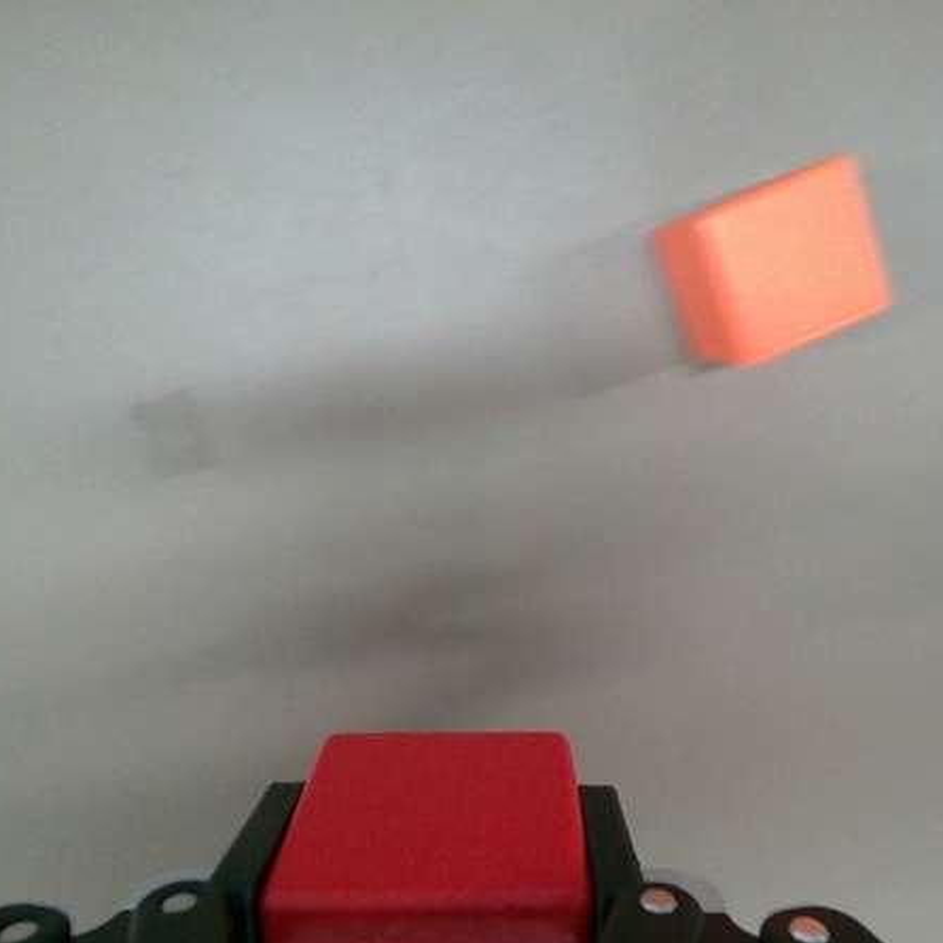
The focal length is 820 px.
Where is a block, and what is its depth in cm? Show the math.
Location: (770, 270)
Opposite edges: (676, 306), (874, 230)
Size in the image = √((874 − 676)² + (306 − 230)²) = 212 px
Physical size ≈ 6.5 cm
Distance from the camera = focal length × physical size / size in the image = 820 × 6.5 / 212 = 25.1 cm
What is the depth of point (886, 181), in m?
0.30
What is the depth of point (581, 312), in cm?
29.7
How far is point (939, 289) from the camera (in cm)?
31.0
